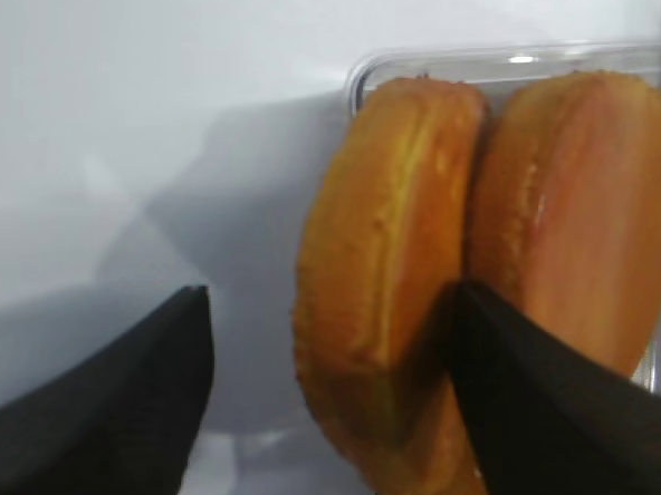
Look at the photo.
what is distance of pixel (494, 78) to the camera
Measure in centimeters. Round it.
Approx. 17 centimetres.
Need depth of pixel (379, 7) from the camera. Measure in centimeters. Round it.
Approx. 16 centimetres.
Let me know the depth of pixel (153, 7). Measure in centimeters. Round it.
Approx. 15 centimetres.
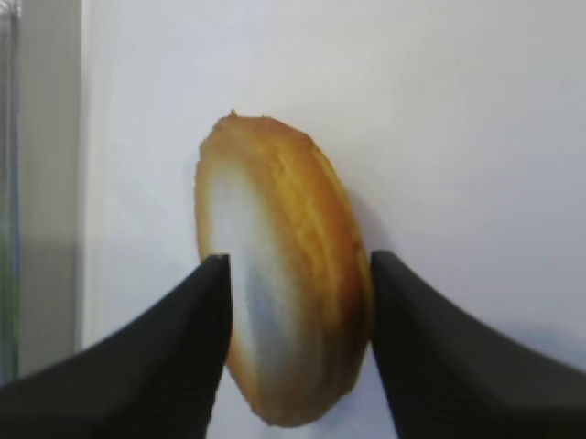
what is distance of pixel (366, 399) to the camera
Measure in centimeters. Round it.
Approx. 19 centimetres.
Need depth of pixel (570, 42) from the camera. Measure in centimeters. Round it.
Approx. 15 centimetres.
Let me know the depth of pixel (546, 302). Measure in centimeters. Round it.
Approx. 17 centimetres.
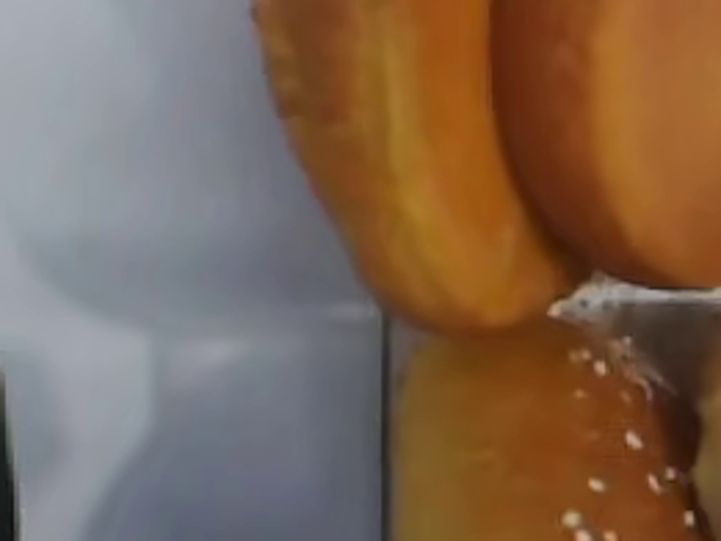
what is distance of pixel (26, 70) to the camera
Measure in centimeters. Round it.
Approx. 23 centimetres.
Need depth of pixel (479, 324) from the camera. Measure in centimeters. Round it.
Approx. 18 centimetres.
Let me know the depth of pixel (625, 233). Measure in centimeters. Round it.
Approx. 18 centimetres.
